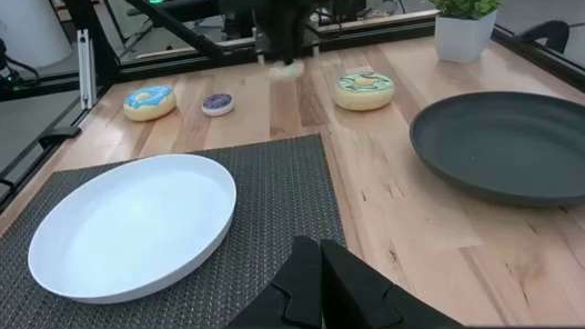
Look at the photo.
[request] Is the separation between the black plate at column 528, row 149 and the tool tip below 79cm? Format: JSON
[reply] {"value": true}
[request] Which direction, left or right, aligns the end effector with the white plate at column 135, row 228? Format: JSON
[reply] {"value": "left"}
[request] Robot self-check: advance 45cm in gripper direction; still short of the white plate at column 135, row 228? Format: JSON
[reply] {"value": false}
